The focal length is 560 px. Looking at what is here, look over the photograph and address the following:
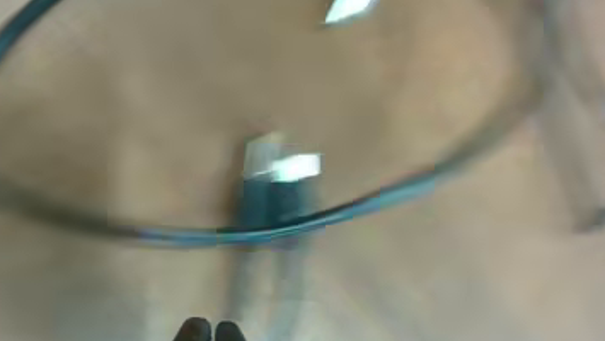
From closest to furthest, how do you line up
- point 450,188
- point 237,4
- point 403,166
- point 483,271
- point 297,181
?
point 237,4, point 297,181, point 403,166, point 450,188, point 483,271

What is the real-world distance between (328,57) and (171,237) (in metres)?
0.08

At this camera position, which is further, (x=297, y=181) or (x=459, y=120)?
(x=459, y=120)

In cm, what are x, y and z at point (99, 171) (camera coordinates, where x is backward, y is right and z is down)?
(-13.7, -5.2, 0.0)

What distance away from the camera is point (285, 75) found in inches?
6.83

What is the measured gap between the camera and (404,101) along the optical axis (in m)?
0.21

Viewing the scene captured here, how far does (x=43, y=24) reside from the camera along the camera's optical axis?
12.2 cm

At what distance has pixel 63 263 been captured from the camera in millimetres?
135

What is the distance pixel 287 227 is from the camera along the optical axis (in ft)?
0.60

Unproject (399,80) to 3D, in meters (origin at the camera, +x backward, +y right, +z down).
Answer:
(-0.210, 0.035, -0.033)

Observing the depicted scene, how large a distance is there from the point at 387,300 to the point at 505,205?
8.4 cm

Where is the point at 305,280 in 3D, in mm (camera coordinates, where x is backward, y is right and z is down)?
(-194, 0, 38)

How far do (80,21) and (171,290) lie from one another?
0.259ft

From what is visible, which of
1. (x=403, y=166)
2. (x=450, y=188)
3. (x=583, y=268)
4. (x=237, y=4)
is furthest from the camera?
(x=583, y=268)

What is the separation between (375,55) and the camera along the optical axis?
0.20 meters

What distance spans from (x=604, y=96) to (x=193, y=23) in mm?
257

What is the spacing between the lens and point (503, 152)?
0.26 meters

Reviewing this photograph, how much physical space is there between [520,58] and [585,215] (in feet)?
0.38

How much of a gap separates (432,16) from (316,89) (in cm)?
6.4

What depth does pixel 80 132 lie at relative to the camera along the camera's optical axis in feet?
0.43

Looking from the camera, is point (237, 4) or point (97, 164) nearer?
point (97, 164)

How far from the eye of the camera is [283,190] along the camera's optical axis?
0.18 m

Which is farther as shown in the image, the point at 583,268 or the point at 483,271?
the point at 583,268
